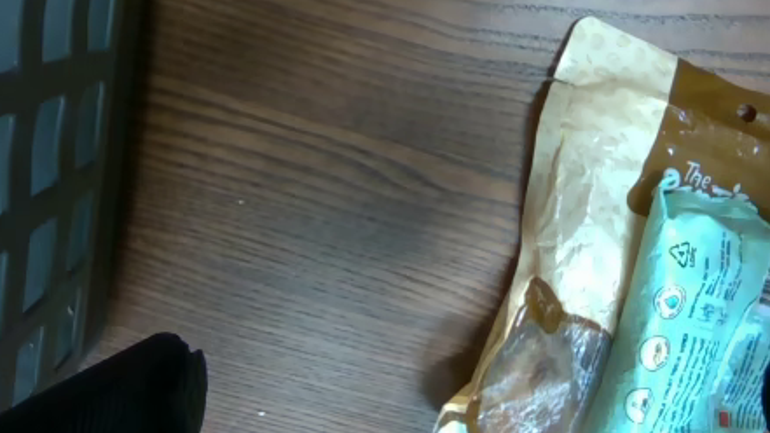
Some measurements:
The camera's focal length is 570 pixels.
Determine the axial distance between the fingertips and the teal packet seen at (728, 268).
A. 97 mm B. 950 mm C. 443 mm D. 207 mm
Answer: A
Give me the side offset to the brown pouch seen at (650, 123), measured from the fingertips.
A. right: 70 mm B. left: 70 mm
Answer: A
What's the lateral misalignment of the teal packet seen at (728, 268) relative to the jaws?
A. right: 96 mm B. left: 96 mm
Answer: A
What's the camera's distance to the brown pouch seen at (650, 123)?
A. 524 mm B. 135 mm C. 212 mm D. 334 mm
Answer: C
